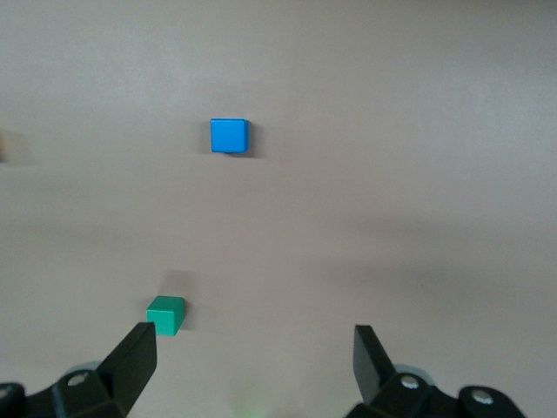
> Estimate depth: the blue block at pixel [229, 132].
50.0 centimeters.
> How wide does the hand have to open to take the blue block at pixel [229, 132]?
5.6 centimeters.
